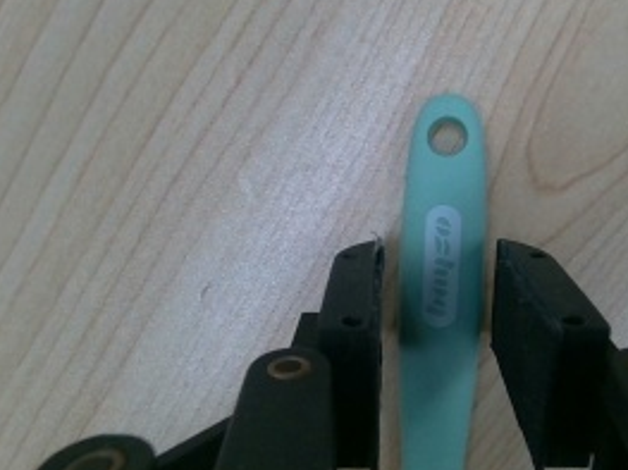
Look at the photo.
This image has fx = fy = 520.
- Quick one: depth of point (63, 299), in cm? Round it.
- 13 cm
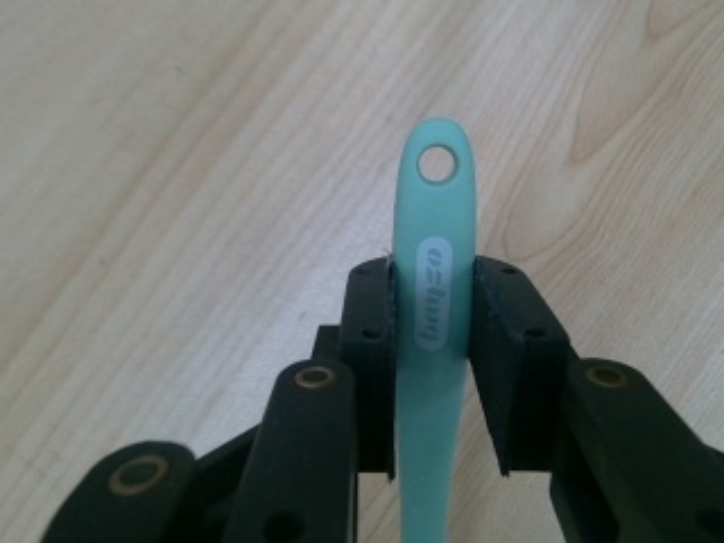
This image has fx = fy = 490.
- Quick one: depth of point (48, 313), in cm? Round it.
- 19 cm
